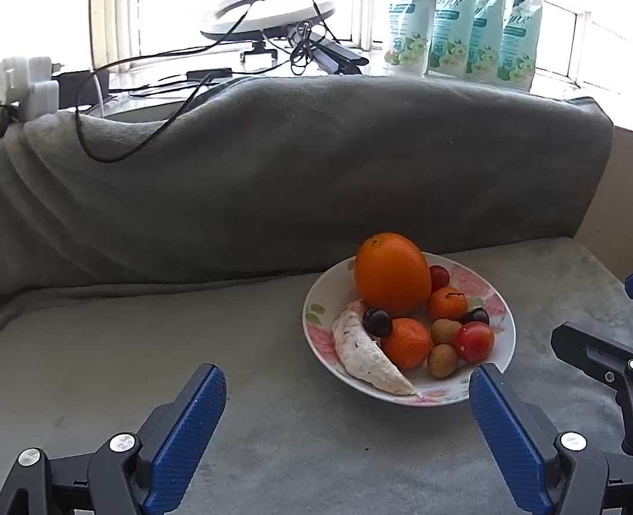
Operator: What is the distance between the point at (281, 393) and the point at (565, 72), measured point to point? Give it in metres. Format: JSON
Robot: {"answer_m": 1.515}
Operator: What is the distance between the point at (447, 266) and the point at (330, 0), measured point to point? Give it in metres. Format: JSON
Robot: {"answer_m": 0.473}
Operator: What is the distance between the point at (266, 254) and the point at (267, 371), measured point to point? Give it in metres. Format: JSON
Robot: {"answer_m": 0.120}
